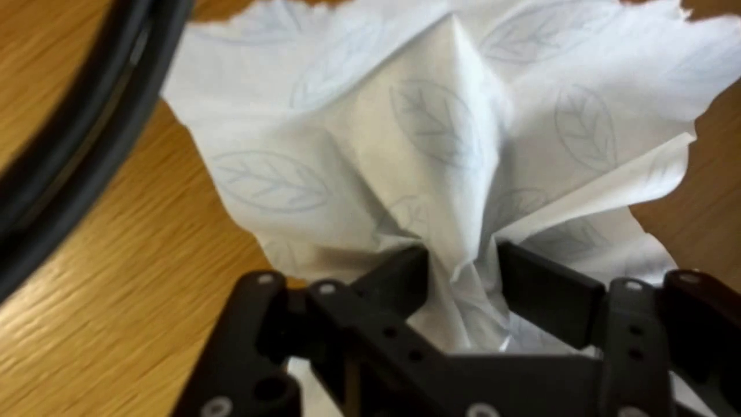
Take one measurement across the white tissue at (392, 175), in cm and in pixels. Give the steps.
Real size ≈ 16.1 cm
Edge pixels: (212, 175), (682, 175)
Size in pixels = 682 - 212 = 470 px
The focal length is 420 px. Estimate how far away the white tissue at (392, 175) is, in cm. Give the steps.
Distance = focal length · real size / size in pixels = 420 · 16.1 / 470 = 14.4 cm
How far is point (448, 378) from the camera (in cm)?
7.6
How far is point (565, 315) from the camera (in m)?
0.13
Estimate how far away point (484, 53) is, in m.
0.14
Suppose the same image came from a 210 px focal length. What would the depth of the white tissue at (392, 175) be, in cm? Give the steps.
Distance = focal length · real size / size in pixels = 210 · 16.1 / 470 = 7.2 cm
